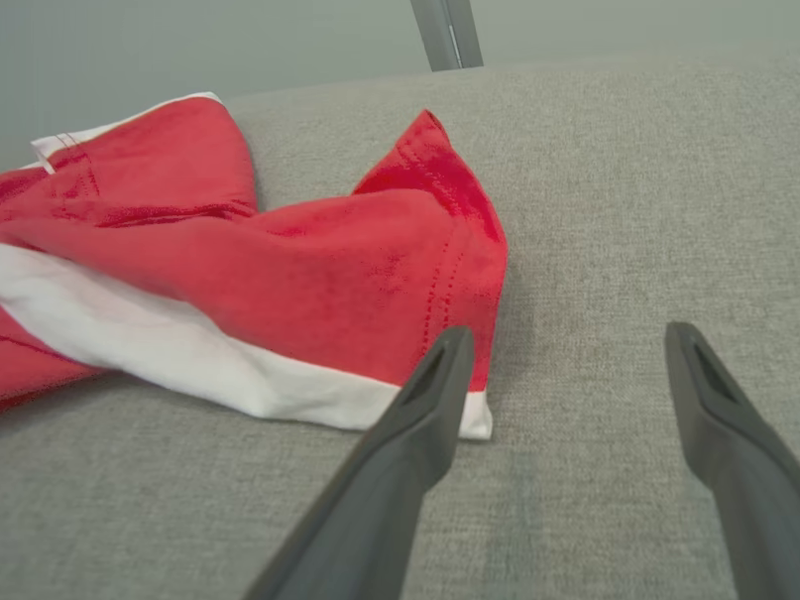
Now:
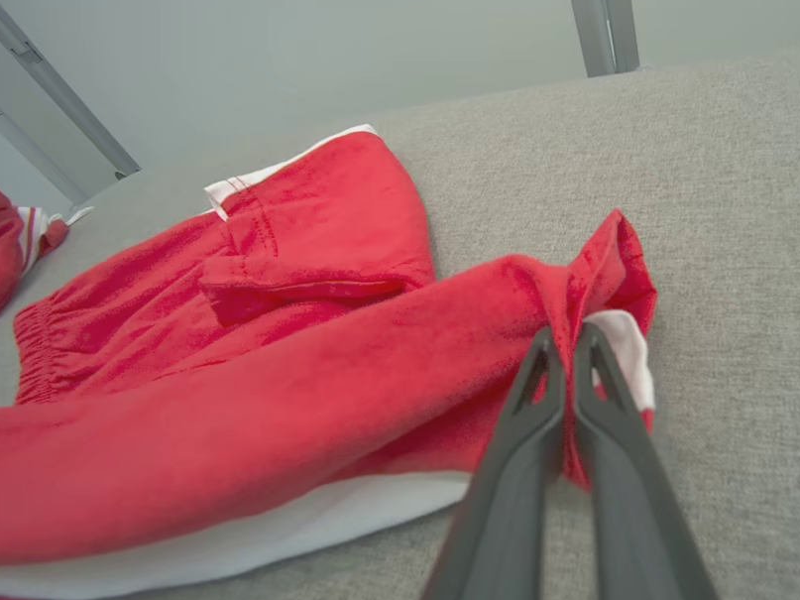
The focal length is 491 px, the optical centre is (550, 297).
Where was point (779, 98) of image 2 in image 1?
[551, 96]
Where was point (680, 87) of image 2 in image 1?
[477, 85]
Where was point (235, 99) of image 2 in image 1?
[44, 89]
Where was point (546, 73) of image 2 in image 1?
[392, 73]
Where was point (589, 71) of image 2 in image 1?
[433, 68]
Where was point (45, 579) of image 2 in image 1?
out of view
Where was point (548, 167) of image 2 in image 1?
[339, 153]
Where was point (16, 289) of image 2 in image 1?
out of view
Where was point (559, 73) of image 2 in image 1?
[405, 74]
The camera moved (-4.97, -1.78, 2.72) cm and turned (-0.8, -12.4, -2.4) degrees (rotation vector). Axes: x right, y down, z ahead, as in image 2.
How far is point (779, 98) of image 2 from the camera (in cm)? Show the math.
In image 1: (551, 96)
Lens distortion: small
Without the rotation = (551, 96) rotated by (0.8, 12.4, 2.4) degrees = (668, 85)
Disparity in x = 668 − 779 = -111 px
Pixels from centre = 668 − 550 = 118 px
Depth = (focal length × move right − pixels from centre × move ahead) / disparity = (491 × (-4.97) − 118 × 2.72) / (-111) = (-2440.27 − 320.96) / (-111) = -2761.23 / (-111) = 24.9 cm
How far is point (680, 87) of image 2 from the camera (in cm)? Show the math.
In image 1: (477, 85)
Lens distortion: small
Without the rotation = (477, 85) rotated by (0.8, 12.4, 2.4) degrees = (593, 78)
Disparity in x = 593 − 680 = -87 px
Pixels from centre = 593 − 550 = 43 px
Depth = (focal length × move right − pixels from centre × move ahead) / disparity = (491 × (-4.97) − 43 × 2.72) / (-87) = (-2440.27 − 116.96) / (-87) = -2557.23 / (-87) = 29.4 cm
